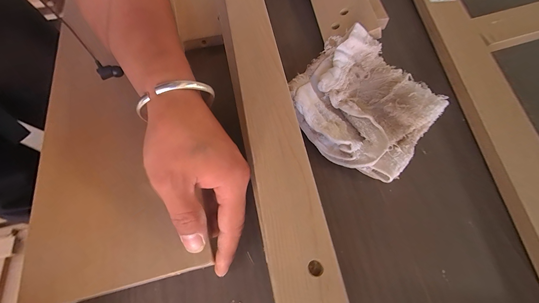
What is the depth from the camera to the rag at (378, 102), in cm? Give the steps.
Opposite edges: (297, 74), (406, 166)
Physical span across the view ≈ 16.7 cm
Apparent span = √((406 - 297)² + (166 - 74)²) = 143 px
Focal length ≈ 240 px
Distance from the camera = focal length × physical span / apparent span = 240 × 16.7 / 143 = 28.0 cm
